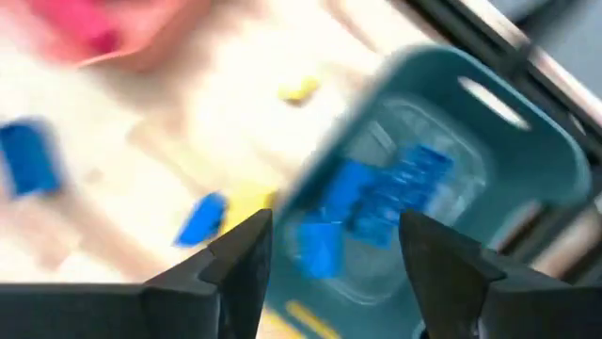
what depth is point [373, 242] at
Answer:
25.4 cm
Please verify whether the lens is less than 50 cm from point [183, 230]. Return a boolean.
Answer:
true
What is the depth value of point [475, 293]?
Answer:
6.4 cm
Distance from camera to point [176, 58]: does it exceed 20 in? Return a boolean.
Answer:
false
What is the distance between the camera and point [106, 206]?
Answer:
28.5 cm
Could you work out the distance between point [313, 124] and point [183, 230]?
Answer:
14.1 cm
